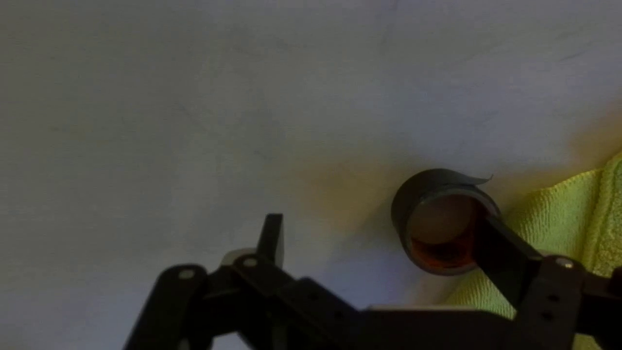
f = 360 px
The 3D distance between the roll at (411, 206) and the spot at (86, 247) comes to 0.19 meters.
In terms of distance to the camera, between the spot at (395, 295) and the roll at (411, 206) the larger belongs to the spot at (395, 295).
The spot at (185, 286) and the spot at (203, 98) differ in depth, and the closer of them is the spot at (185, 286).
From the look of it, the spot at (606, 133) is 0.18 meters from the camera.
The spot at (86, 247) lies at roughly 0.21 meters from the camera.
